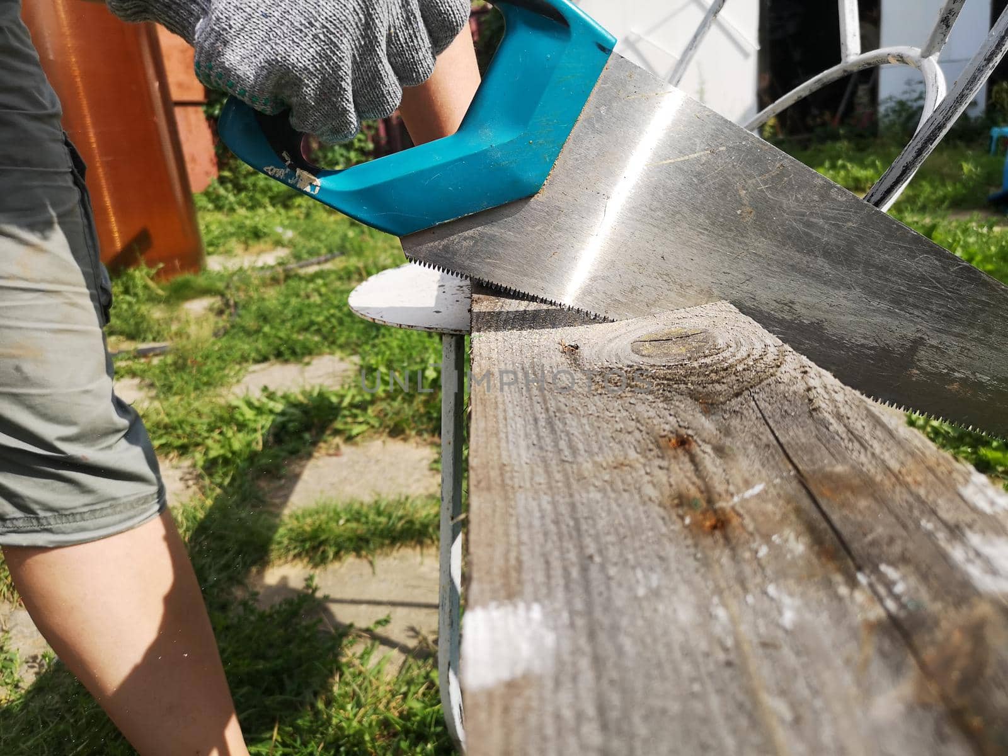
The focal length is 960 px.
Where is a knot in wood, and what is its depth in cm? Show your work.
Location: (705, 353)
Endpoints: (628, 349), (784, 359)
Size in the image = √((784 - 628)² + (359 - 349)²) = 156 px
True size ≈ 5.5 cm
Distance from the camera = focal length × true size / size in the image = 960 × 5.5 / 156 = 33.8 cm
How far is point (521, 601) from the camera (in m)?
0.245
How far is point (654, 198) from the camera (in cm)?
40.2
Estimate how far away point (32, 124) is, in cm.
37.8
